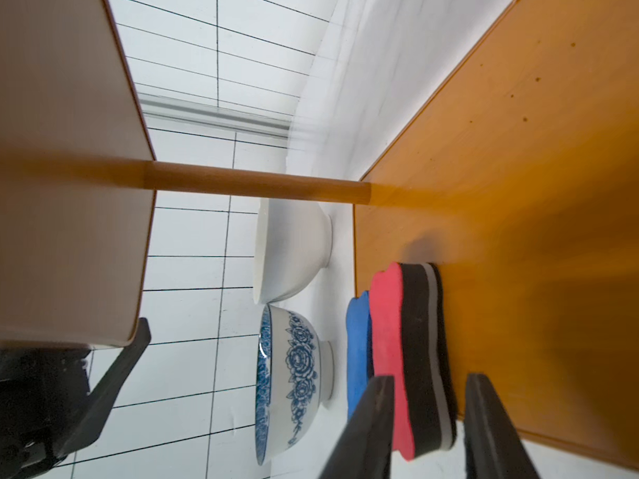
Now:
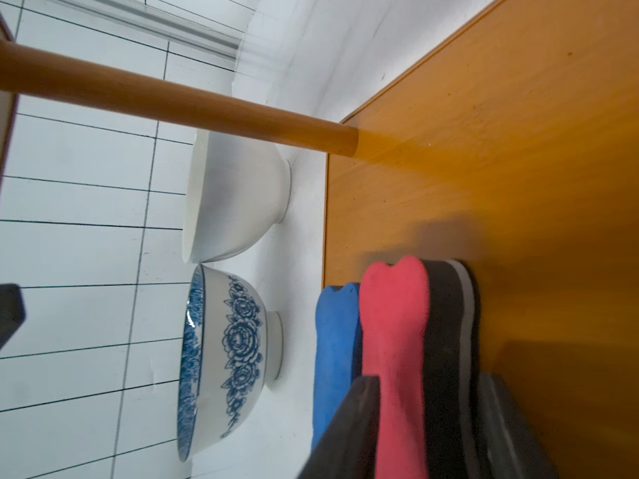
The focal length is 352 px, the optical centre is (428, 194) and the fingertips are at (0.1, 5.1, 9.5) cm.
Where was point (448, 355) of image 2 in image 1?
[419, 323]
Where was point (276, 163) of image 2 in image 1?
[320, 218]
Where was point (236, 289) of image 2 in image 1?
[294, 321]
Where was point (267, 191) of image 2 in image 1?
[314, 240]
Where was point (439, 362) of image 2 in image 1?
[412, 326]
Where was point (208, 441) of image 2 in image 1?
[280, 446]
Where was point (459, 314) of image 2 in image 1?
[426, 295]
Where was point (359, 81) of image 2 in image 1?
[371, 147]
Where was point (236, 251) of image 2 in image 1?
[294, 291]
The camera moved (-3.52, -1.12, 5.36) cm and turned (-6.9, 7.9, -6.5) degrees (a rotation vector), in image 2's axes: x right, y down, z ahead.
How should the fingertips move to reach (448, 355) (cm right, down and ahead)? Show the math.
Match in image 1: (419, 323)
Lens distortion: small
With the camera's turn undone = (419, 323) rotated by (6.9, -7.9, 6.5) degrees = (359, 274)
Shift in x = 359 − 448 = -89 px
Pixels from centre = 359 − 428 = -69 px
Depth = (focal length × move right − pixels from centre × move ahead) ÷ shift = (352 × (-3.52) − (-69) × 5.36) ÷ (-89) = (-1239.04 − (-369.84)) ÷ (-89) = -869.2 ÷ (-89) = 9.8 cm
Right of the camera ≈ 0.6 cm
Down from the camera ≈ 4.2 cm
From the fingertips = (right, down, depth) − fingertips = (0.6, 4.2, 9.8) − (0.1, 5.1, 9.5) = (0.5, -0.9, 0.3) cm
Is that point where the fingertips would close? maybe
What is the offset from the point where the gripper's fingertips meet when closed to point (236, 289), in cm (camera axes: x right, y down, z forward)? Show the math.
Match in image 1: (294, 321)
Lens distortion: small, but non-square pixels can throw off triangulation
Depth by eye ≈ 24.8 cm
Right of the camera ≈ -13.6 cm
Down from the camera ≈ 6.3 cm
From the fingertips = (right, down, depth) − fingertips = (-13.6, 6.3, 24.8) − (0.1, 5.1, 9.5) = (-13.7, 1.2, 15.3) cm
Is that point where the fingertips would close? no
